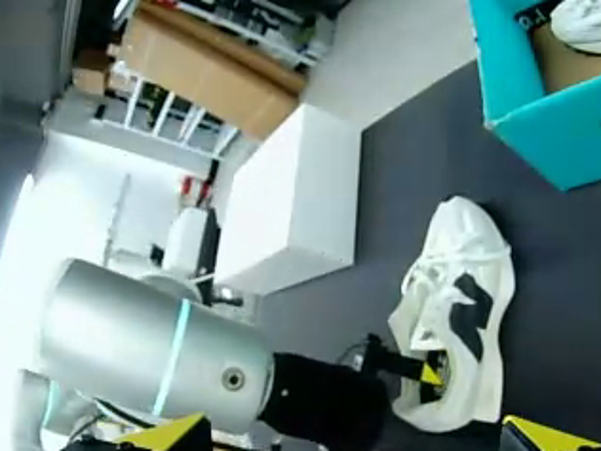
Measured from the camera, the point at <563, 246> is 0.38 m away.
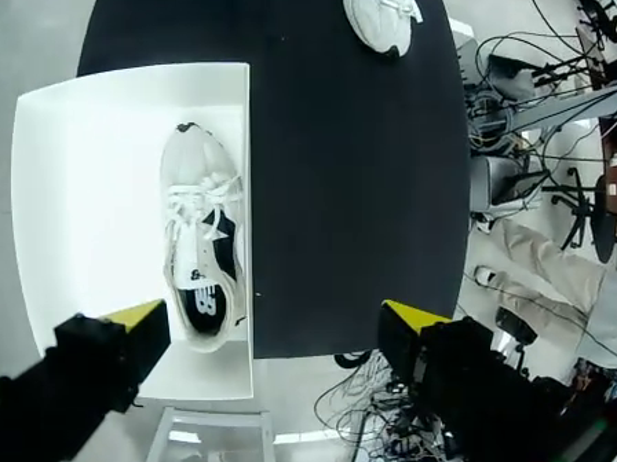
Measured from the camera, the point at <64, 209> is 0.33 m away.
